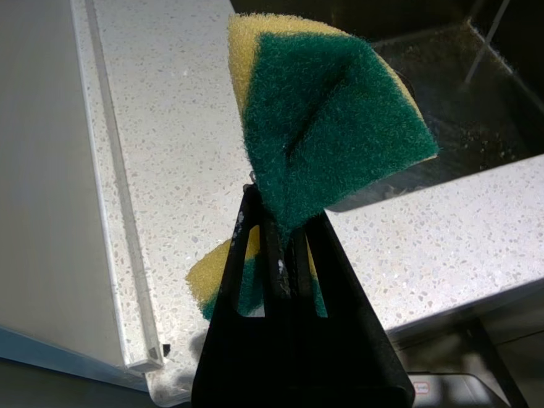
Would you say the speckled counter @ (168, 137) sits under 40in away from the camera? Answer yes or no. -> Yes
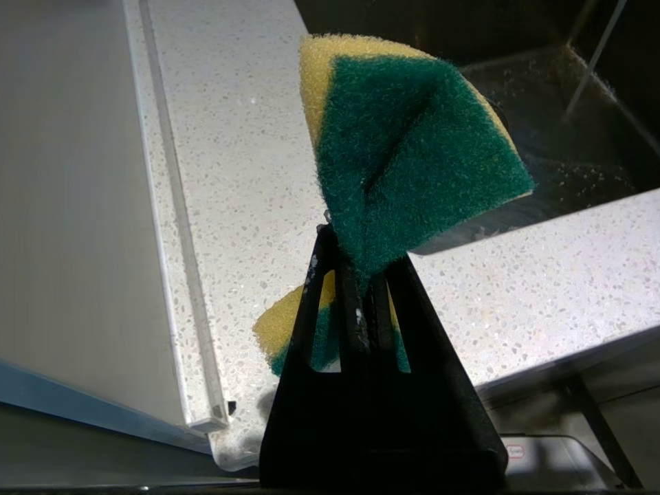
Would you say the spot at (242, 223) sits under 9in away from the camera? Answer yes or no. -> No
